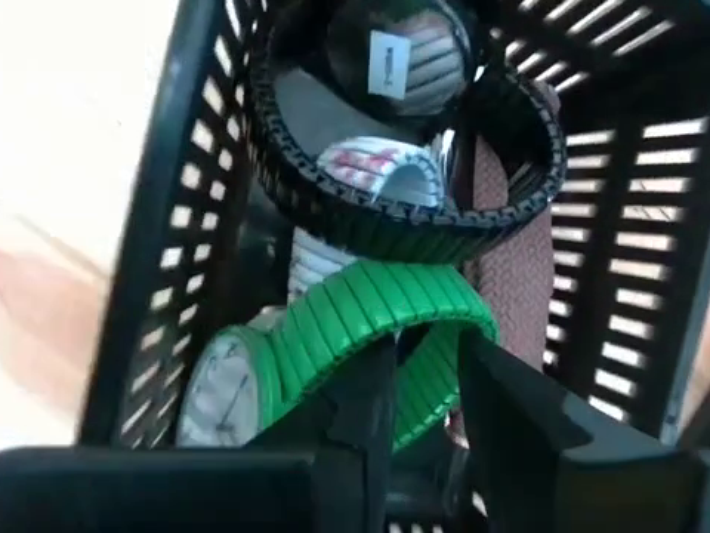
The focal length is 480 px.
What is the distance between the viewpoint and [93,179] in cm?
11.7

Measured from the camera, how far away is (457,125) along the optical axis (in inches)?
4.39

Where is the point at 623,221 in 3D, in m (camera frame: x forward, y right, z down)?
(0.121, 0.070, -0.012)

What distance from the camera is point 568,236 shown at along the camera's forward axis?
135 mm

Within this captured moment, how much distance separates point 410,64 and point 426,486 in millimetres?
114

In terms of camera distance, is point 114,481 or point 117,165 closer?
point 114,481

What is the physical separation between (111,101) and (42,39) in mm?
18

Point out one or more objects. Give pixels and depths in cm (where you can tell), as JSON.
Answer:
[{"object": "green ribbed band", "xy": [369, 320]}, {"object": "black slatted basket", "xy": [175, 193], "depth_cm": 8.7}, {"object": "black ribbed ring", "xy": [397, 222]}, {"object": "brown strap", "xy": [515, 282], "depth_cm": 12.2}]

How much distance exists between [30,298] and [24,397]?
2.4cm

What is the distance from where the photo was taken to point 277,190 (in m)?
0.094

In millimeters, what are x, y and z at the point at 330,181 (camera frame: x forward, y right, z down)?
(87, -4, -15)

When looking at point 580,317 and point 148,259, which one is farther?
point 580,317

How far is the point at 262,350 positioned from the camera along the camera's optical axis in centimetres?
9.5

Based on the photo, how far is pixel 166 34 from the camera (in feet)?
0.388

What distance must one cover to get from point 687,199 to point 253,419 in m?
0.108

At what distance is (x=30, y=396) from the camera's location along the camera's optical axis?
0.385 ft

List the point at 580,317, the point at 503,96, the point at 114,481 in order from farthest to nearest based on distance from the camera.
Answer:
1. the point at 580,317
2. the point at 503,96
3. the point at 114,481

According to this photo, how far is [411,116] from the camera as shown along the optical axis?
0.351ft
